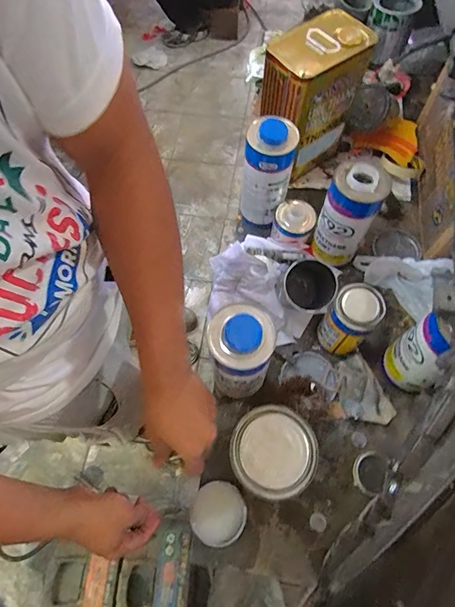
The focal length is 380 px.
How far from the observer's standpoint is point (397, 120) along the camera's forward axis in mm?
835

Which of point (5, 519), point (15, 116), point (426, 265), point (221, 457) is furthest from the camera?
point (426, 265)

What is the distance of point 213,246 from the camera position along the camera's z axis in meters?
1.55

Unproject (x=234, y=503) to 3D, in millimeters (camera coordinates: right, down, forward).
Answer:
(10, 281, 548)

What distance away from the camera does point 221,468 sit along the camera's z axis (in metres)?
0.57

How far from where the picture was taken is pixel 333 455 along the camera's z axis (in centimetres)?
58.5

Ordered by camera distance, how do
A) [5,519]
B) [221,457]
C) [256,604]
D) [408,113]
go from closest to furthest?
[5,519] → [221,457] → [408,113] → [256,604]

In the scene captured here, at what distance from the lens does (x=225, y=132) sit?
190.7 cm

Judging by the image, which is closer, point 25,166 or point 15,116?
point 15,116

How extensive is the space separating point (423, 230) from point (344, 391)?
1.209 ft

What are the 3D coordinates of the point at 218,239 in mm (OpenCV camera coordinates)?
(-35, -265, 1550)

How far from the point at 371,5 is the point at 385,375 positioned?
842 millimetres

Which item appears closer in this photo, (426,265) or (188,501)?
(426,265)

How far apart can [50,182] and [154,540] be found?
957mm

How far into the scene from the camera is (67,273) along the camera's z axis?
0.34 m

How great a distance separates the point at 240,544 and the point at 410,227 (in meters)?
0.63

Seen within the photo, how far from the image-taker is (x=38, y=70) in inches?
9.28

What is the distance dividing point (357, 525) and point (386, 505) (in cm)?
5.7

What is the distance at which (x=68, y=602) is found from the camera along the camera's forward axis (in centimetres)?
93.3

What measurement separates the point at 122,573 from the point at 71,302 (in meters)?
0.87

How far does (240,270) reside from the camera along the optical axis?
2.122ft

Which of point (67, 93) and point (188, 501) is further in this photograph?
point (188, 501)

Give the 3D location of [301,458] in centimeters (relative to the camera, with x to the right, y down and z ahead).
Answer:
(8.8, 18.3, 45.6)
